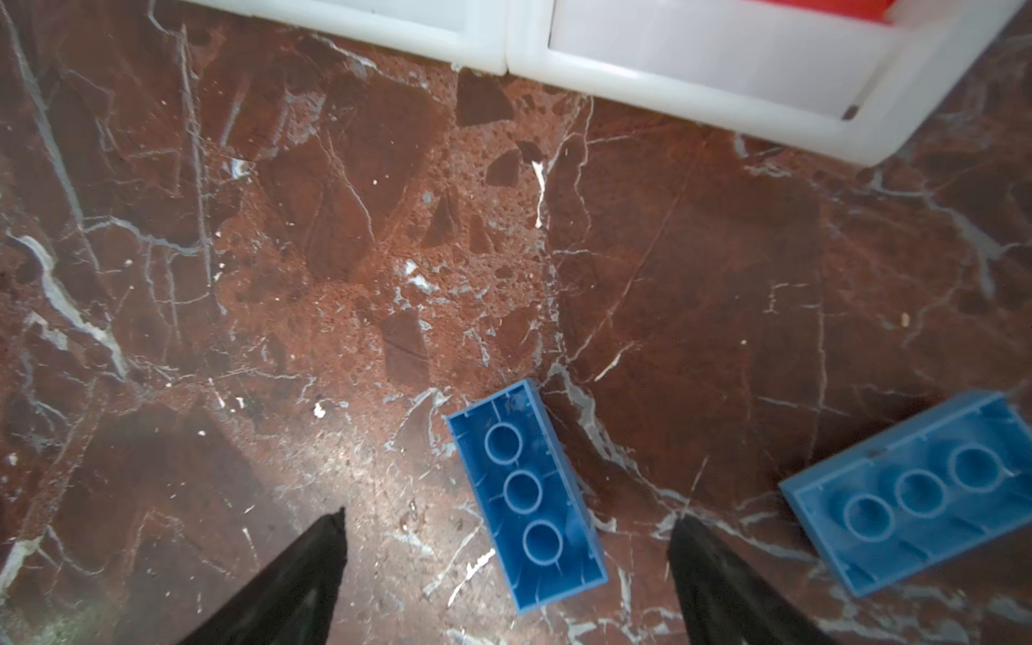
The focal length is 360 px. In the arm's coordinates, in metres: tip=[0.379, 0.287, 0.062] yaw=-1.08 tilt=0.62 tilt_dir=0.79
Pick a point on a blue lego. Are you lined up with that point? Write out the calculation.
Blue lego: pixel (510, 451)
Going straight down, the gripper lands at: (516, 495)
Gap right in the picture ≈ -0.002 m
Gap up in the picture ≈ 0.013 m
Picture right, in the arm's axes = (cos(yaw), sin(yaw)) = (cos(-1.08), sin(-1.08)) = (0.471, -0.882)
Picture up, in the arm's axes = (-sin(yaw), cos(yaw)) = (0.882, 0.471)
Move = gap right * picture right + gap up * picture up = -0.002 * (0.471, -0.882) + 0.013 * (0.882, 0.471) = (0.011, 0.008) m
Target = tip + move = (0.379, 0.287) + (0.011, 0.008) = (0.390, 0.295) m
Length of the move = sqrt(0.011^2 + 0.008^2) = 0.014 m
Lined up (within 0.02 m)? 0.014 < 0.02, so yes
